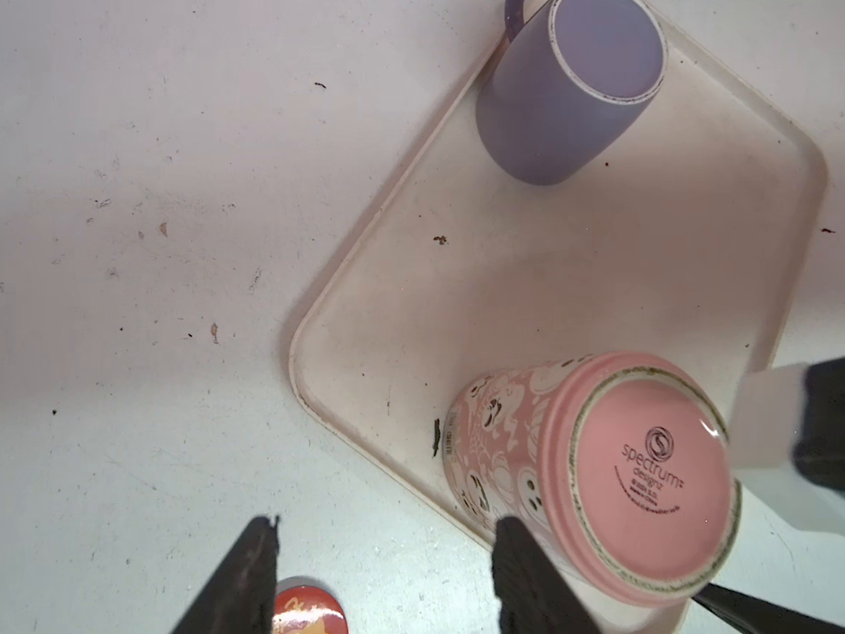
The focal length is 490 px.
> gripper close to the pink ghost-print mug seen at [583, 447]: should it move right or left to back off?
left
> If the gripper were moved 10cm forward, would its fingertips stop short of the pink ghost-print mug seen at [583, 447]? True or false?
false
